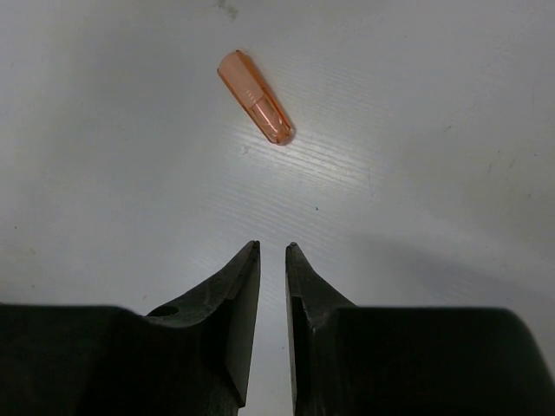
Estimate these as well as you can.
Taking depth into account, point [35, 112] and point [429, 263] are 43 centimeters apart.
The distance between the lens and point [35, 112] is 37 centimeters.
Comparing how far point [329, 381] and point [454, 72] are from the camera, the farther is point [454, 72].
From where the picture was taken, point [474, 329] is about 3 centimeters away.
